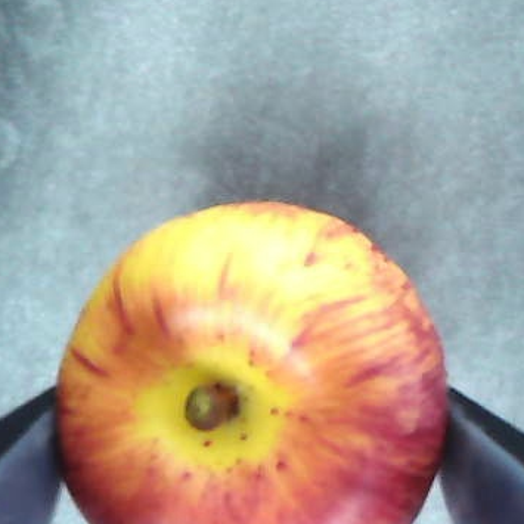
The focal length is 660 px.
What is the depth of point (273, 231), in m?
0.109
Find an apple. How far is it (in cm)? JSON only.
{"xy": [253, 415], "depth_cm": 10.4}
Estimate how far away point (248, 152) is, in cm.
16.7
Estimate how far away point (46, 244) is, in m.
0.176
